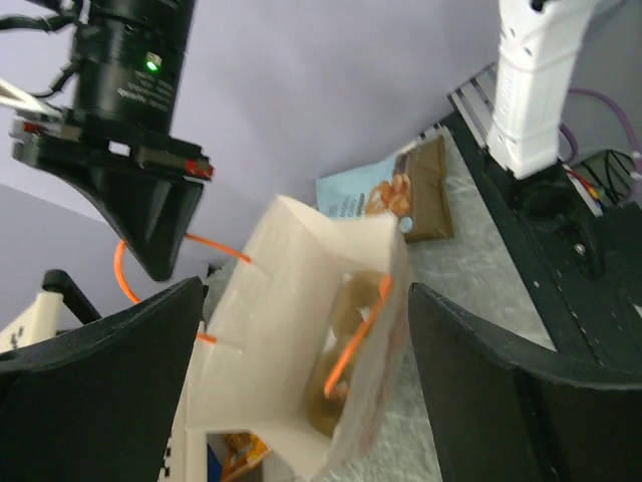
<question>I'm trying to figure out how much farther back the point at (512, 257) is than the point at (207, 160). Any idea?</question>
<answer>30.6 centimetres.</answer>
<question>I'm trying to figure out how much farther back the point at (544, 310) is than the point at (72, 159). Any idea?</question>
<answer>30.4 centimetres.</answer>
<question>I'm trying to figure out how much farther back the point at (70, 190) is than the point at (546, 363). Any idea?</question>
<answer>68.8 centimetres.</answer>
